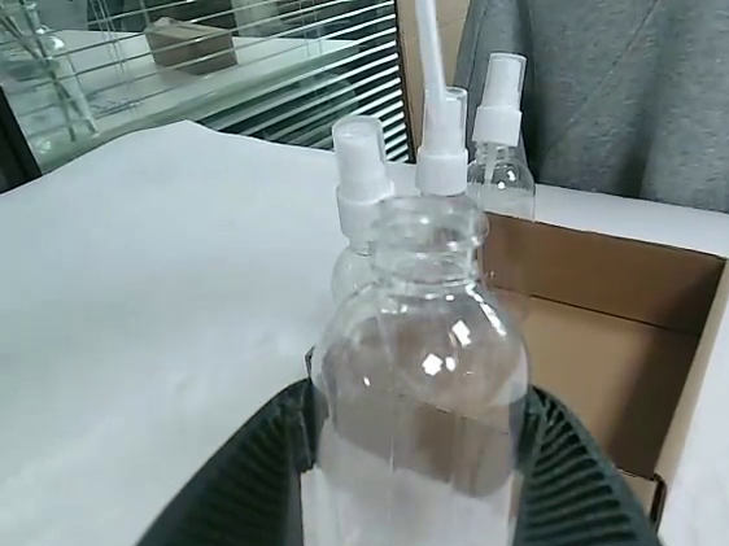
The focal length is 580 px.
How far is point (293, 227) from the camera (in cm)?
47.7
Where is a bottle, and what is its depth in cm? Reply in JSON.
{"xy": [419, 366], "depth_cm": 12.0}
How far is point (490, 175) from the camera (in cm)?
31.4
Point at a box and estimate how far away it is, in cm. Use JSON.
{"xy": [620, 323], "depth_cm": 35.8}
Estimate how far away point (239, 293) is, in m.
0.40
